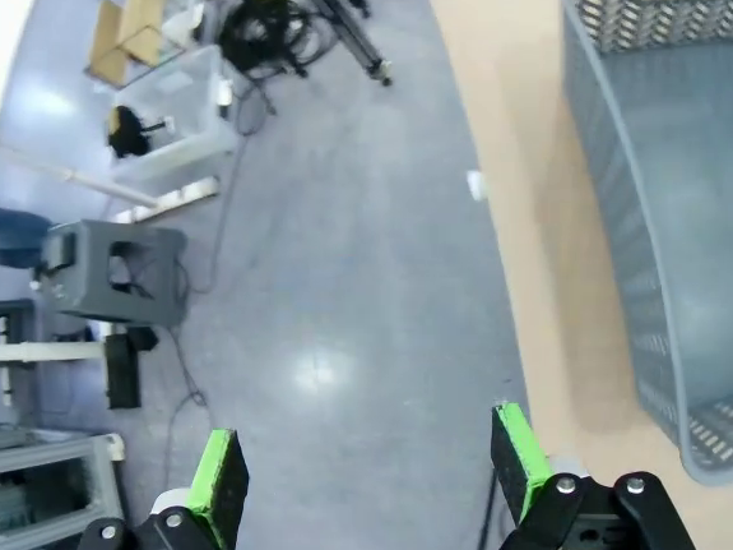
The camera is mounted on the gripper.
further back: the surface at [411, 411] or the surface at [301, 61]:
the surface at [301, 61]
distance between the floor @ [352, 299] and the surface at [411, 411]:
0.35 m
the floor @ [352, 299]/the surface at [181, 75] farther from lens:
the surface at [181, 75]
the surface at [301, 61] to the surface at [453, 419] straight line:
1.23 m
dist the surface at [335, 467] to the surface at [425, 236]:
0.71 m
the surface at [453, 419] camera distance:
1.17 m
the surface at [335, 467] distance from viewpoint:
1.26 m
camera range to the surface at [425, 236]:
1.25 m
